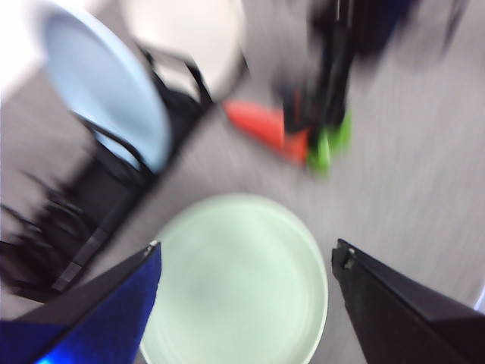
The sideways and vertical offset from the gripper's axis to the green plate seen at [243, 292] is 0.5 cm left and 16.3 cm down.
